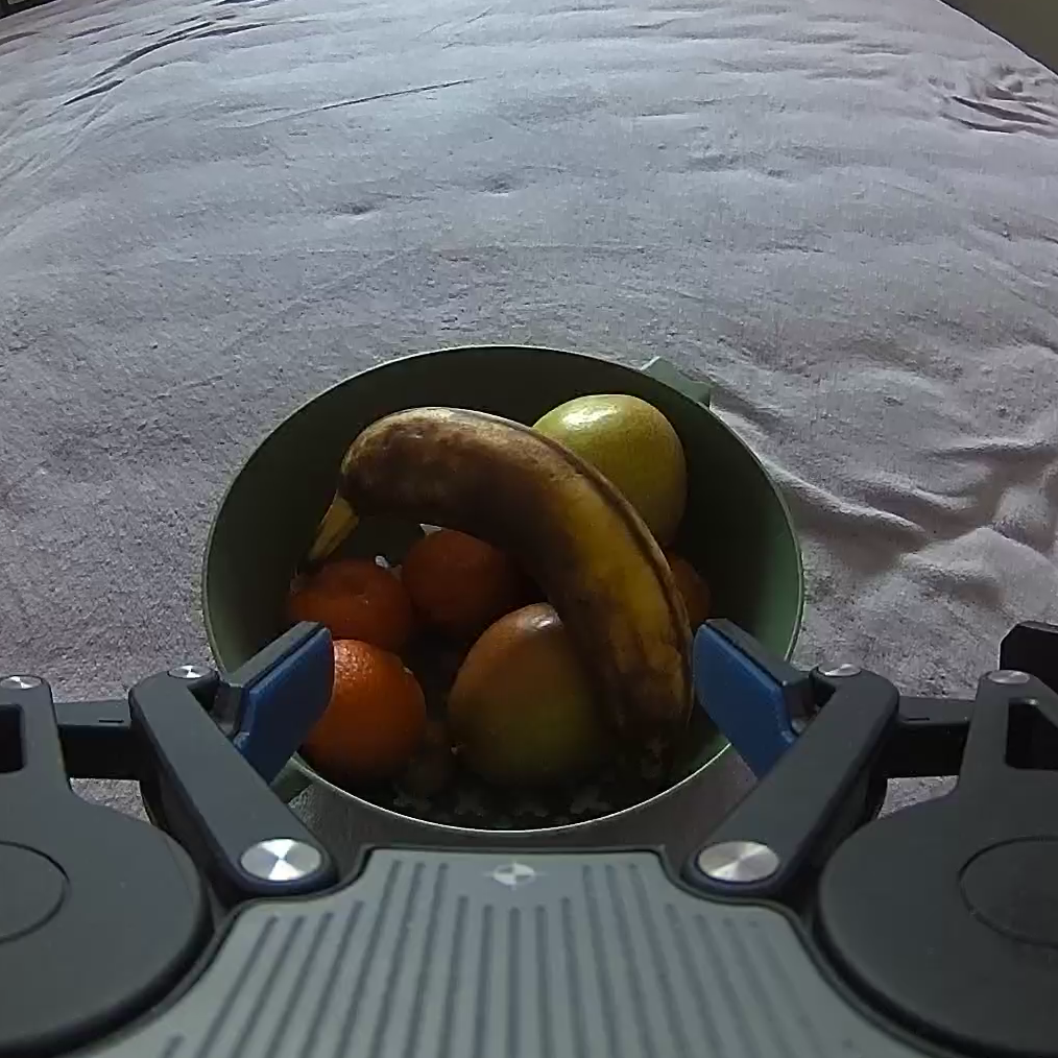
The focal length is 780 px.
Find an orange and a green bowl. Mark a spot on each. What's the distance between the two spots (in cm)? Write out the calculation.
Orange: at (354, 598), depth ≈ 27.0 cm
Green bowl: at (737, 536), depth ≈ 27.6 cm
Offset across the image ≈ 14.0 cm
Depth offset = 27.6 - 27.0 = 0.6 cm
Straight-line distance = √(offset across the image² + depth offset²) = √(14.0² + 0.6²) = 14.0 cm
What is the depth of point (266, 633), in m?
0.26
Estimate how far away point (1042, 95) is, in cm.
79.4
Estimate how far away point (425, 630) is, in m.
0.28
